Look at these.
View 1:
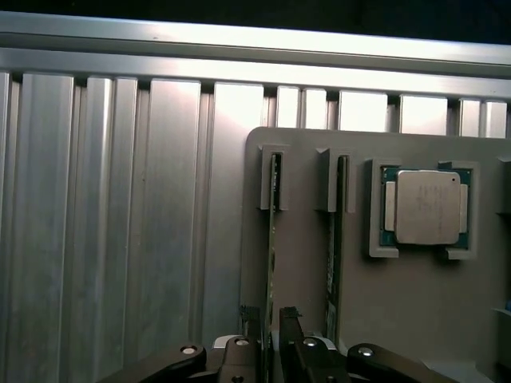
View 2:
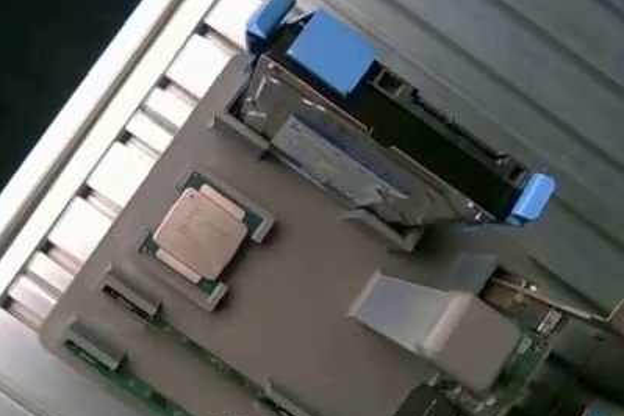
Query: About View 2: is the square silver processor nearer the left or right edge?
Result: left
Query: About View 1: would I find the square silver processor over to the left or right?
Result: right
